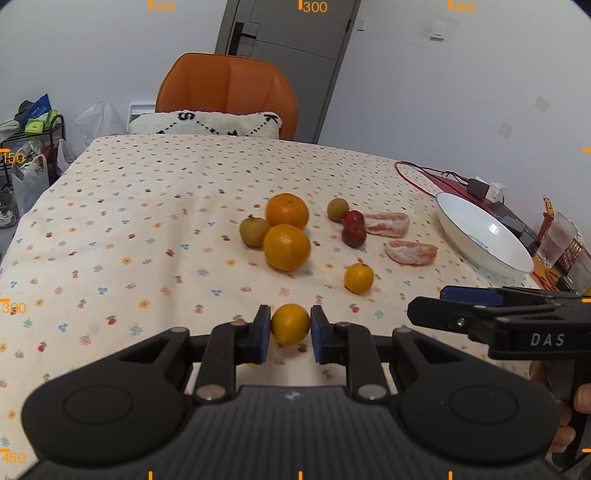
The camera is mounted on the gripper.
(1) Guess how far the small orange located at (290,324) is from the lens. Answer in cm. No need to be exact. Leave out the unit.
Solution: 14
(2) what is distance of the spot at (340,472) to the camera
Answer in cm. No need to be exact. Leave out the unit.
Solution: 4
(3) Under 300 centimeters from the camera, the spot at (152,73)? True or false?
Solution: True.
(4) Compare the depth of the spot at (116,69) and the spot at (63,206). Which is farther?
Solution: spot at (116,69)
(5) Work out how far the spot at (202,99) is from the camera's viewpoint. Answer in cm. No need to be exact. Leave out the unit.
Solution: 75
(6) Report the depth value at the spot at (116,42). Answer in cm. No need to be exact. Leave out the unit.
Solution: 104
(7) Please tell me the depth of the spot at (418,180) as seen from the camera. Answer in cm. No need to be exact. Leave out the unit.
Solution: 57
